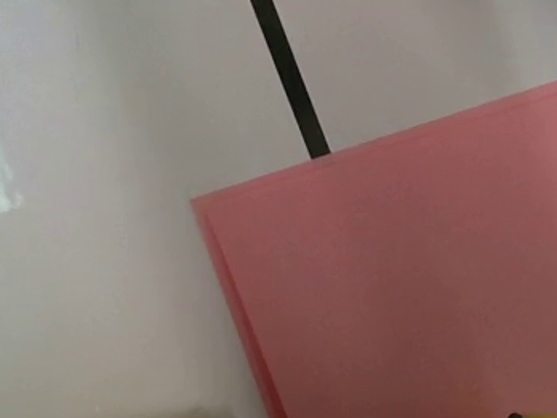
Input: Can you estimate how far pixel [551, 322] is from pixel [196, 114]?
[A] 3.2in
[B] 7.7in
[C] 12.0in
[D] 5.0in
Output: A
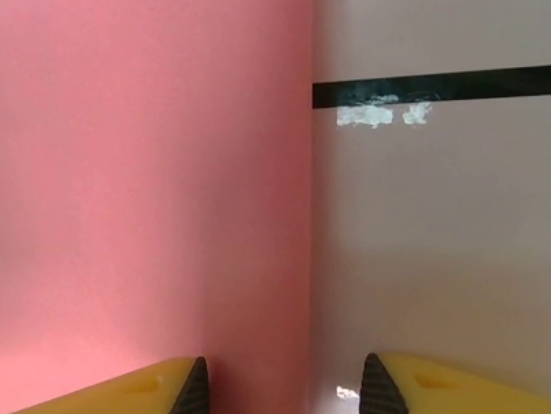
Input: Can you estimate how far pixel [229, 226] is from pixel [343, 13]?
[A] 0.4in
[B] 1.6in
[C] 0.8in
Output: B
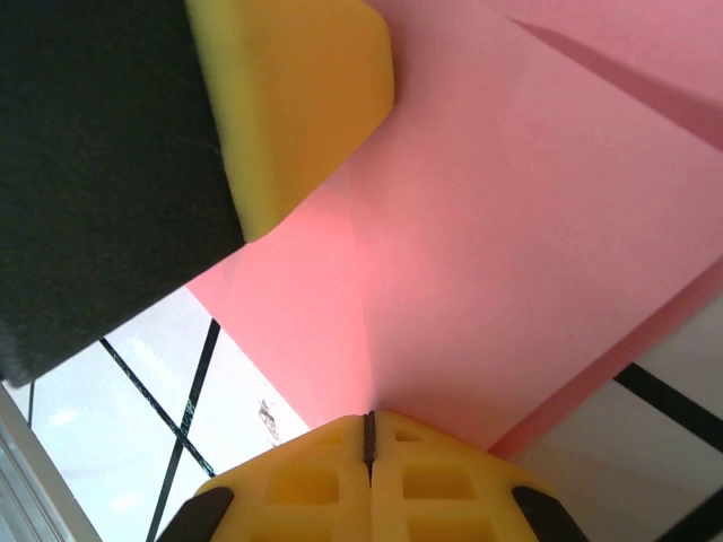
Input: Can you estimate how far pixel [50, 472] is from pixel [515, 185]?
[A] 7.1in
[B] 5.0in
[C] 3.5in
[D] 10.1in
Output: D
